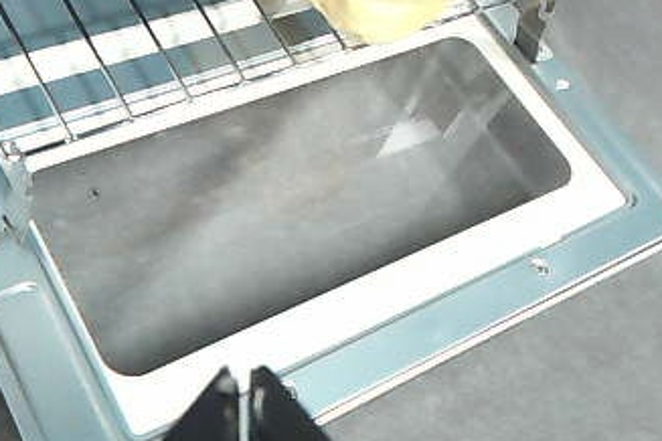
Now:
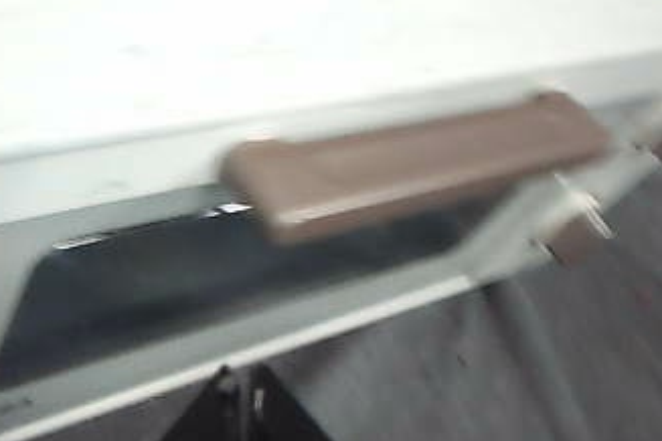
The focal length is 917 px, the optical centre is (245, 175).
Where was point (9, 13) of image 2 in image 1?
out of view
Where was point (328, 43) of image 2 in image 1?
out of view
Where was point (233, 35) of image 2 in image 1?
out of view
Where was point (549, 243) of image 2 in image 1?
out of view
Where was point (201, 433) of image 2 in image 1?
on the gripper
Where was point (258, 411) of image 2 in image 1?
on the gripper
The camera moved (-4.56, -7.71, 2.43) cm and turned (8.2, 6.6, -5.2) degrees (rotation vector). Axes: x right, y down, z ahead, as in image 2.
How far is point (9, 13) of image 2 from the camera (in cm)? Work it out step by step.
Same point in image 1: out of view, so can't triangulate
Depth ≈ 20.5 cm
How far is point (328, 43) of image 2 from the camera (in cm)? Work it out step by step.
Same point in image 1: out of view, so can't triangulate
Depth ≈ 24.5 cm
